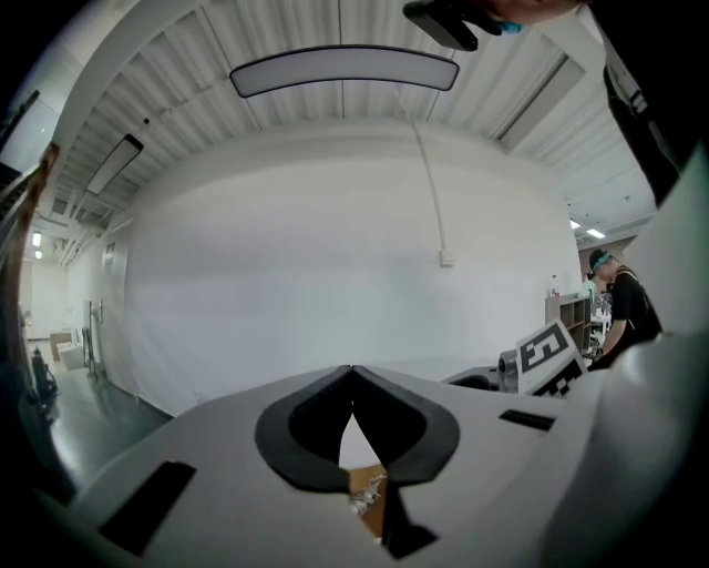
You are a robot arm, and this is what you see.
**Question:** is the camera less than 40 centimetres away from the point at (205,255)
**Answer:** No

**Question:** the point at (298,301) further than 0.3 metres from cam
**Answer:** Yes

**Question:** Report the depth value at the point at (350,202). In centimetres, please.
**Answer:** 79.5 centimetres

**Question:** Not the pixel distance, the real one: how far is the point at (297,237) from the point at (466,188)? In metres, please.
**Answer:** 0.995 metres

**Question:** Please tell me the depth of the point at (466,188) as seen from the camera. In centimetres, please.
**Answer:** 78.2 centimetres

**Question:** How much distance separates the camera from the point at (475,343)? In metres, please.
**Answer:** 0.733 metres

